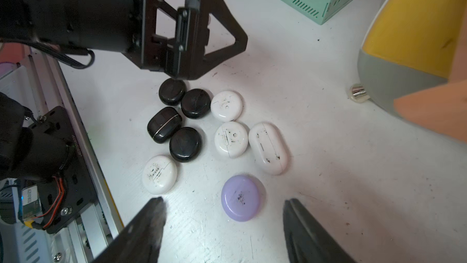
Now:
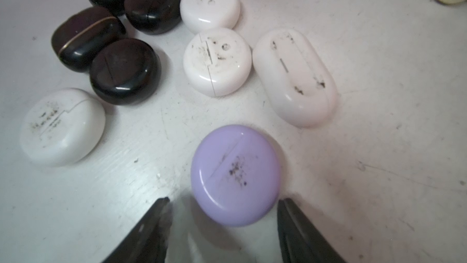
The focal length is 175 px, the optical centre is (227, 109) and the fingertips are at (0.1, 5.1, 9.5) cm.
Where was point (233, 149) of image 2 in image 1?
[239, 188]
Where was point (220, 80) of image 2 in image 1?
[232, 152]
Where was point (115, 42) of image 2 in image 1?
[180, 129]
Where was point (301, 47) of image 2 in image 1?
[270, 137]
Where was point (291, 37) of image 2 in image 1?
[266, 131]
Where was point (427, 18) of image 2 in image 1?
[344, 110]
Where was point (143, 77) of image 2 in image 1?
[195, 149]
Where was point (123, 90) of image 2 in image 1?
[186, 157]
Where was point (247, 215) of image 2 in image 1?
[245, 217]
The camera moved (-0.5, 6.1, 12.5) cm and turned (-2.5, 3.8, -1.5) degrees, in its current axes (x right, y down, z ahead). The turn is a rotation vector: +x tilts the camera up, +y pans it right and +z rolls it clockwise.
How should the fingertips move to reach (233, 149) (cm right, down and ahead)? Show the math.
In image 1: (239, 188)
Lens distortion: small, but non-square pixels can throw off triangulation
Estimated depth ~ 9.2 cm
Right of the camera = (x - centre x) * depth / focal length = (233 - 227) * 9.2 / 175 = 0.3 cm
Down from the camera = (y - centre y) * depth / focal length = (149 - 109) * 9.2 / 175 = 2.1 cm
From the fingertips = (right, down, depth) - fingertips = (0.3, 2.1, 9.2) - (0.1, 5.1, 9.5) = (0.2, -3.0, -0.3) cm
Would the fingertips close on that exact spot? no
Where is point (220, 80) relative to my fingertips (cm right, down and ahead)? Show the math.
In image 1: (232, 152)
Lens distortion: small, but non-square pixels can throw off triangulation
Estimated depth ~ 11.0 cm
Right of the camera = (x - centre x) * depth / focal length = (220 - 227) * 11.0 / 175 = -0.4 cm
Down from the camera = (y - centre y) * depth / focal length = (80 - 109) * 11.0 / 175 = -1.8 cm
From the fingertips = (right, down, depth) - fingertips = (-0.4, -1.8, 11.0) - (0.1, 5.1, 9.5) = (-0.5, -6.9, 1.5) cm
Would the fingertips close on that exact spot? no
